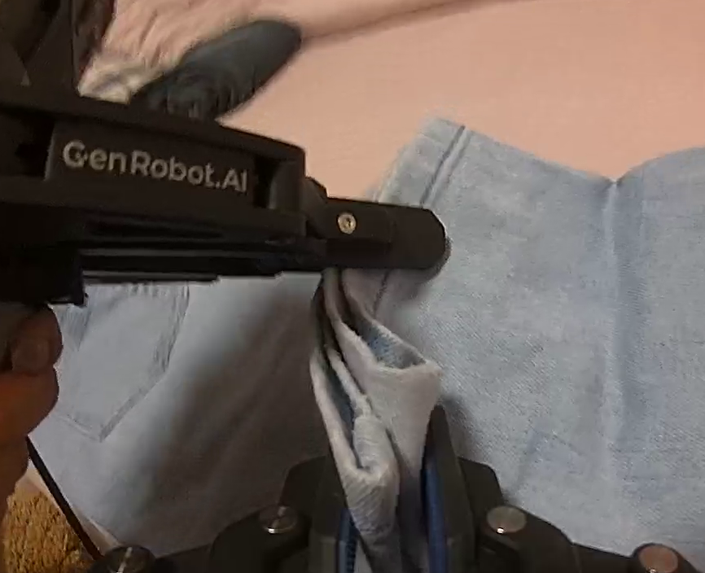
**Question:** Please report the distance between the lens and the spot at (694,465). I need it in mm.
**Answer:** 94 mm

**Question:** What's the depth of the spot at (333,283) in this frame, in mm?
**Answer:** 137 mm

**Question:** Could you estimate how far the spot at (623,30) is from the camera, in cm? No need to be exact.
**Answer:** 35 cm

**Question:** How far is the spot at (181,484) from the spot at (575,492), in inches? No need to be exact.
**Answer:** 6 in

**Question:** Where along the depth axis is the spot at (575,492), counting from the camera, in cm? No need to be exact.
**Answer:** 11 cm

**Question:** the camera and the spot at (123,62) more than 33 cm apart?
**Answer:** yep

